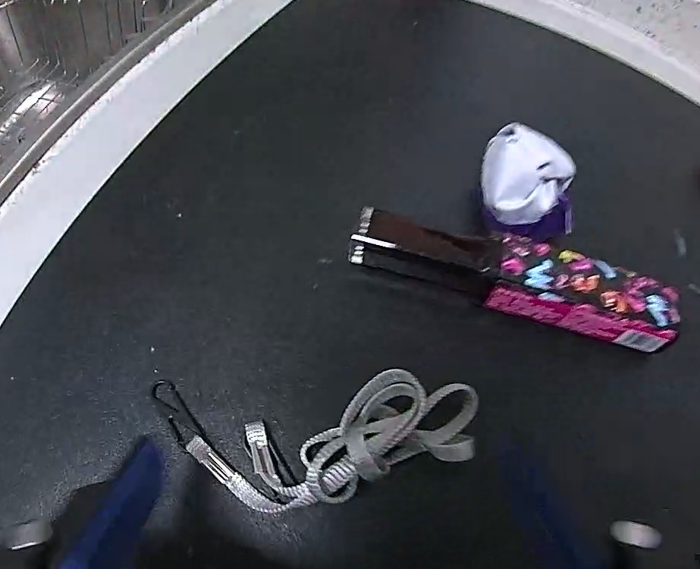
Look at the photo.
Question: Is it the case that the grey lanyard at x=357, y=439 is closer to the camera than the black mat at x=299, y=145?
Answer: yes

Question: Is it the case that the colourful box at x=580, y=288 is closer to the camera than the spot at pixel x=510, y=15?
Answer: yes

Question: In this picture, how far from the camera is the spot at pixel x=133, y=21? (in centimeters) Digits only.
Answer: 32

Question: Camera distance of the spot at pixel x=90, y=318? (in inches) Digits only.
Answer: 6

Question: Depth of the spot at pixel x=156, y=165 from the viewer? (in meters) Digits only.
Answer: 0.19

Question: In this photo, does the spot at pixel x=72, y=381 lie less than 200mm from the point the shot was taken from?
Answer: yes

